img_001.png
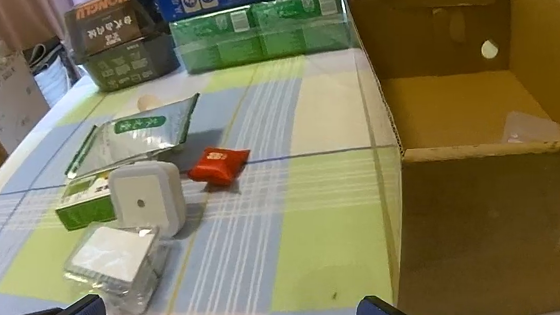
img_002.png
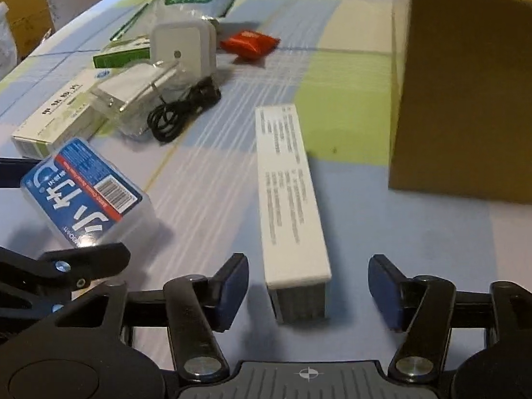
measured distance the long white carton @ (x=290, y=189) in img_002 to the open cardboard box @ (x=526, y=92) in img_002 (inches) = 5.1
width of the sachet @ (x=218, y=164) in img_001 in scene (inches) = 1.9
